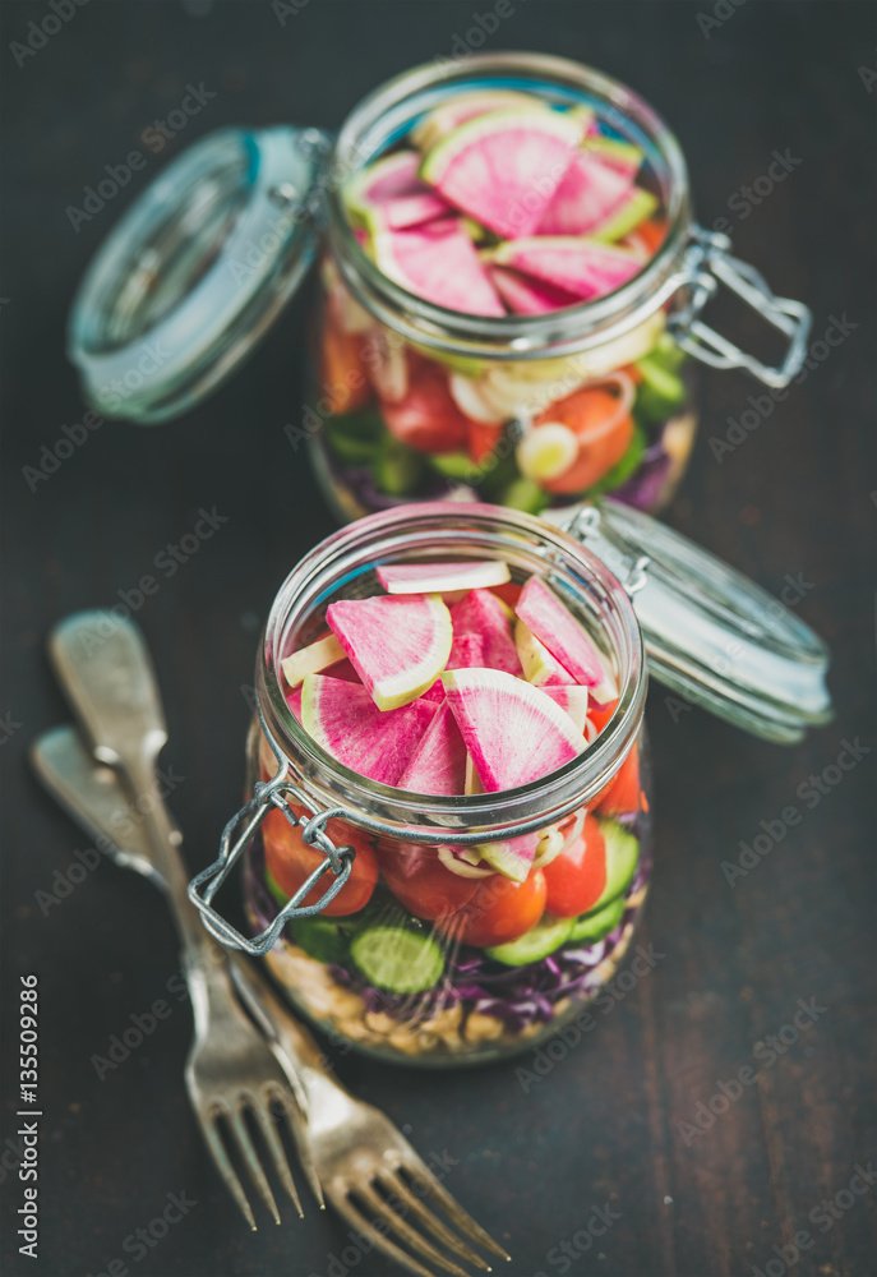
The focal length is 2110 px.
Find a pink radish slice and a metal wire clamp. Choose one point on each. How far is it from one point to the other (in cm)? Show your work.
Pink radish slice: at (504, 166), depth ~ 58.8 cm
Metal wire clamp: at (243, 837), depth ~ 50.0 cm
Difference in the image plane ~ 19.0 cm
Depth difference = 58.8 - 50.0 = 8.8 cm
Distance = sqrt(difference in the image plane**2 + depth difference**2) = sqrt(19.0**2 + 8.8**2) = 20.9 cm
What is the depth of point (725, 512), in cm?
66.5
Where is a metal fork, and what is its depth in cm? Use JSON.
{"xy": [218, 1010], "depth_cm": 55.8}
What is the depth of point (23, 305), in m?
0.701
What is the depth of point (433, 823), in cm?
48.1
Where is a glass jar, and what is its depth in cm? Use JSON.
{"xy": [412, 345], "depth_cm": 57.5}
